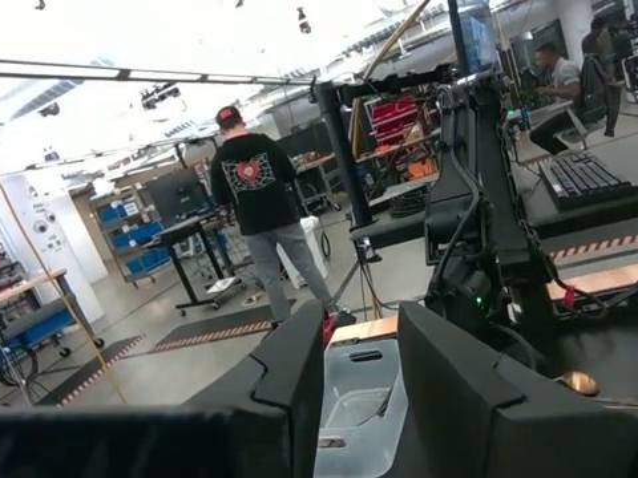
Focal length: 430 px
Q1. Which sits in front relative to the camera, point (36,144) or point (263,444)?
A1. The closer one is point (263,444).

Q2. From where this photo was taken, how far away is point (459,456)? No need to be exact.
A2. 7 centimetres from the camera.

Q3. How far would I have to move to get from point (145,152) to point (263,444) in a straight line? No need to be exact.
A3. ~581 centimetres

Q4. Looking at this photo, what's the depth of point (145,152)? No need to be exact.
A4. It's about 533 centimetres away.

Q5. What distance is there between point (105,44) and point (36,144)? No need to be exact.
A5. About 176 centimetres, straight-line.

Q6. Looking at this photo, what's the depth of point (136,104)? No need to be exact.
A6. The depth is 509 centimetres.

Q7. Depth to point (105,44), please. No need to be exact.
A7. Roughly 377 centimetres from the viewpoint.

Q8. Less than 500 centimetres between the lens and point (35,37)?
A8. yes

